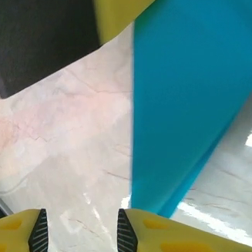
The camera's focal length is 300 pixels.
How far into the scene is the sheet at (204, 78), counting from the camera (mm)? Just the number.

104

How far does point (230, 67) sit from the sheet at (204, 78) (mm)? Just the number.

9

What's the z-distance of point (113, 49) from the camera (mm)? Just the number.

137

Not the pixel distance, the real one: how far is point (113, 49) from point (190, 221) (mm)? Just the number.

84

How far does point (244, 28) lie from the point of view of this shot (mm)? Just the number.

92

Point (52, 245) and point (183, 84): distance (mm)? Just the number.

259

Is it point (52, 245) or point (176, 202) that's closer to the camera?

point (176, 202)

